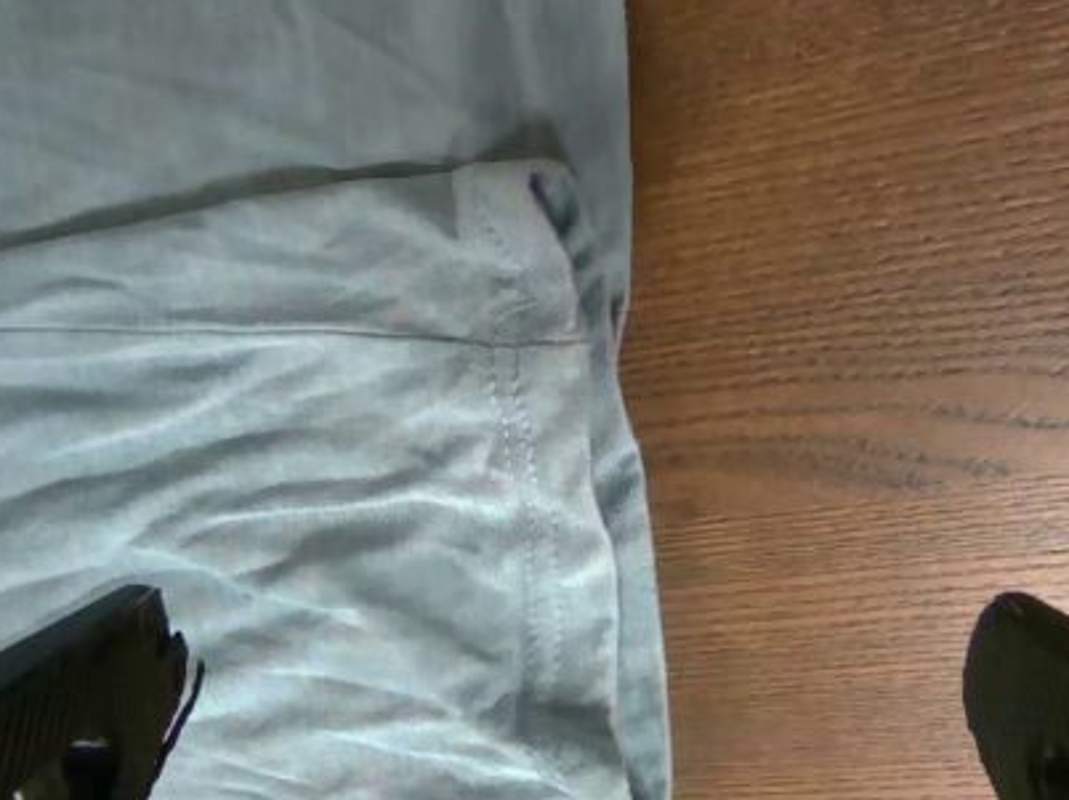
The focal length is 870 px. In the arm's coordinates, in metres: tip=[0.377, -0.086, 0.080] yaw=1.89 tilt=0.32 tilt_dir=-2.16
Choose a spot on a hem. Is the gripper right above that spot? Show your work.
Hem: pixel (525, 429)
Going straight down, the gripper lands at: (657, 412)
Error right in the image: about -0.027 m
Error up in the image: about -0.004 m
Image right, in the arm's axes = (cos(yaw), sin(yaw)) = (cos(1.89), sin(1.89)) = (-0.314, 0.949)
Image up, in the arm's axes = (-sin(yaw), cos(yaw)) = (-0.949, -0.314)
Move = error right * image right + error up * image up = -0.027 * (-0.314, 0.949) + (-0.004) * (-0.949, -0.314) = (0.012, -0.024) m
Goal = tip + move = (0.377, -0.086) + (0.012, -0.024) = (0.389, -0.110) m
Distance to move = sqrt(0.012^2 + (-0.024)^2) = 0.027 m
Lined up (within 0.02 m)? 0.027 >= 0.02, so no
